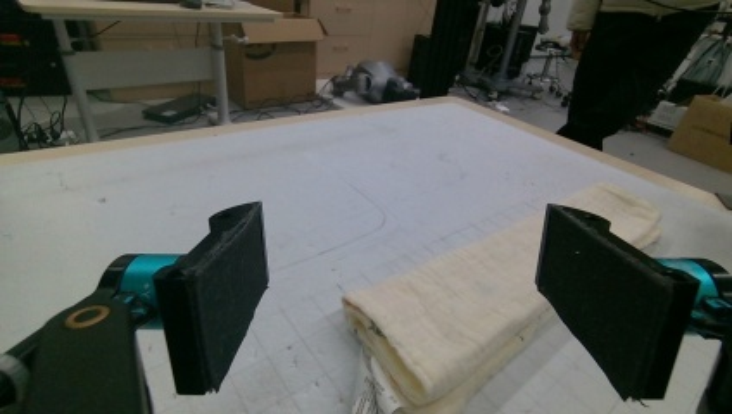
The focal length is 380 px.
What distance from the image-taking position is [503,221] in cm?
32.5

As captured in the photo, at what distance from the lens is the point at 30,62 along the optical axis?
2046 mm

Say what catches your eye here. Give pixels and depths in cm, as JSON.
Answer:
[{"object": "cloth", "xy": [466, 311], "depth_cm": 20.9}]

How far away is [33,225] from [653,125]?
11.647ft

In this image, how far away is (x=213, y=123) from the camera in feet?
6.608

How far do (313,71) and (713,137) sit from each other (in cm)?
257.1

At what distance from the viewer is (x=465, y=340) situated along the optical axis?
0.626 ft

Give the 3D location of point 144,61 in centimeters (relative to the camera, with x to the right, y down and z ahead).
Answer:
(-95.4, -62.7, 159.5)

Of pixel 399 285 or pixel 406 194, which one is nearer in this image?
pixel 399 285

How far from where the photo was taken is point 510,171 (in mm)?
419

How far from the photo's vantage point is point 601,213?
33.1 cm

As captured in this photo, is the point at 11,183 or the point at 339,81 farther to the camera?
the point at 339,81

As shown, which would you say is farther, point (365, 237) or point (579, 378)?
point (365, 237)

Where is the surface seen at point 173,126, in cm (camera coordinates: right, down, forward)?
(-103.3, -43.1, 199.7)

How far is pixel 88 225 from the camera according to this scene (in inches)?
10.35

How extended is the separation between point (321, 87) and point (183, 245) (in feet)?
8.765

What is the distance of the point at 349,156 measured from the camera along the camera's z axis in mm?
404

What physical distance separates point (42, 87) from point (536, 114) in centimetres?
332.5
